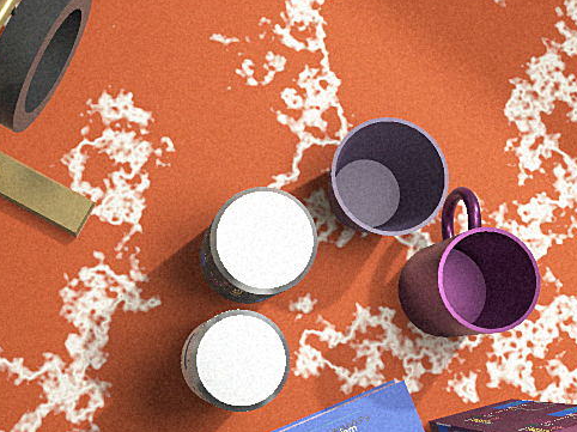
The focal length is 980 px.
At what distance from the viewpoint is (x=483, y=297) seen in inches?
31.20

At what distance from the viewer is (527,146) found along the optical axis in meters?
0.822

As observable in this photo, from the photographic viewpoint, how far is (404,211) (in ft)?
2.541

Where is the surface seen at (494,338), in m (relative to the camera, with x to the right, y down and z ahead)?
(0.165, 0.098, 0.793)

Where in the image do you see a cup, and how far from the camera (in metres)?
(387, 177), 0.795 metres

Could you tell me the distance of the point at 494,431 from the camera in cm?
64.5

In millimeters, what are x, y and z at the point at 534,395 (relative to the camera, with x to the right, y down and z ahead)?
(196, 143, 792)

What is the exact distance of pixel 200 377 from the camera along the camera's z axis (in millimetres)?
631

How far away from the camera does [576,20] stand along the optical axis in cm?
84.6

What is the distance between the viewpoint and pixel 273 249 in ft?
2.177

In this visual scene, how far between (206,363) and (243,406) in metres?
0.037

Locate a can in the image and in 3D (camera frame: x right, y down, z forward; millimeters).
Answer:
(257, 245), at (-21, 20, 662)

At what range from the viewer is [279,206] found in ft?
2.193
